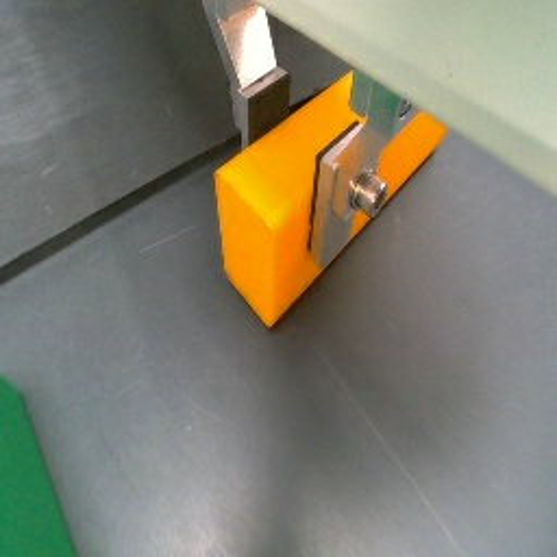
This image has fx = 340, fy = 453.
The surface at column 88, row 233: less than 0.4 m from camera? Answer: Yes
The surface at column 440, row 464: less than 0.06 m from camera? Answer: No
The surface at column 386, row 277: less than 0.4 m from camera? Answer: Yes
